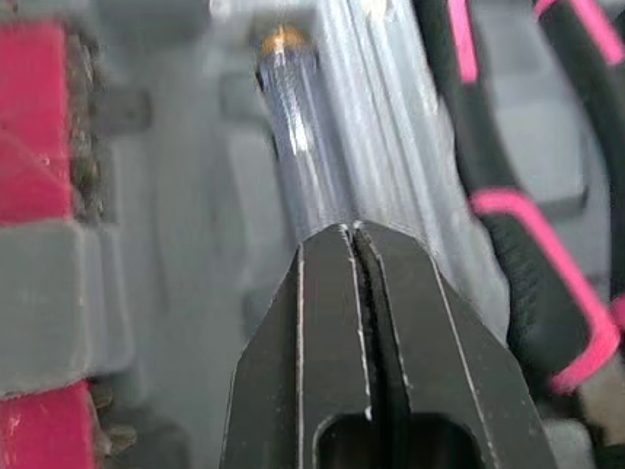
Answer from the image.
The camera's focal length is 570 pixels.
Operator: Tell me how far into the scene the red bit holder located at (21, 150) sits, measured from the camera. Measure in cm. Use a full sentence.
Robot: In this image, the depth of the red bit holder located at (21, 150) is roughly 10.6 centimetres.
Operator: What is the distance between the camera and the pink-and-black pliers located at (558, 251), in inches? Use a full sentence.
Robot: The z-distance from the camera to the pink-and-black pliers located at (558, 251) is 4.4 inches.
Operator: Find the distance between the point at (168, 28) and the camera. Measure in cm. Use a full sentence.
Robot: Along the camera's viewing axis, the point at (168, 28) is 12.6 centimetres out.
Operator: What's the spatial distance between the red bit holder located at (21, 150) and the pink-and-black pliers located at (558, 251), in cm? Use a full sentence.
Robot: Measured point to point, the red bit holder located at (21, 150) and the pink-and-black pliers located at (558, 251) are 10.6 centimetres apart.
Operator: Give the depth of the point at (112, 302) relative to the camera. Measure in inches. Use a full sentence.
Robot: From the viewpoint of this photo, the point at (112, 302) is 4.2 inches away.
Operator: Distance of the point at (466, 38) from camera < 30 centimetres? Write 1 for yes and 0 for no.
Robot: 1
